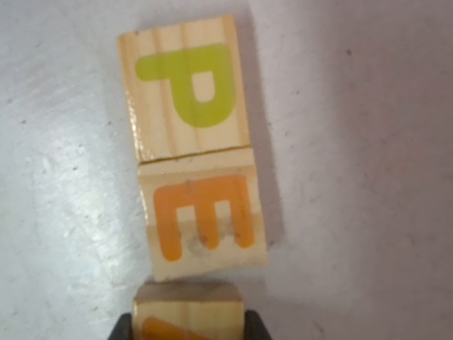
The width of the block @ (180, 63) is 1.1 in.
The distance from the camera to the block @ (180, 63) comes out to 3.2 in.
